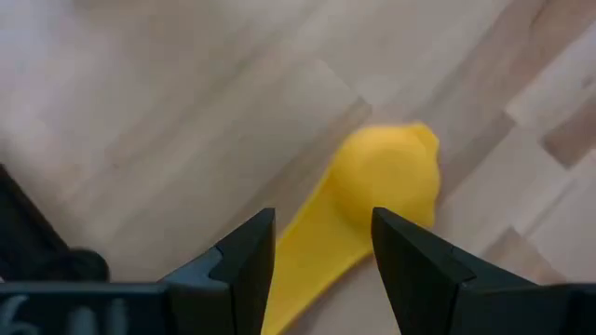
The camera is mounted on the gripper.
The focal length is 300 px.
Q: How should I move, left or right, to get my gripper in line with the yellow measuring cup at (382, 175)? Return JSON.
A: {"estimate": "right"}
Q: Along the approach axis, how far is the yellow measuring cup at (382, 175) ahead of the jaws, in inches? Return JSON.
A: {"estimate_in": 1.2}
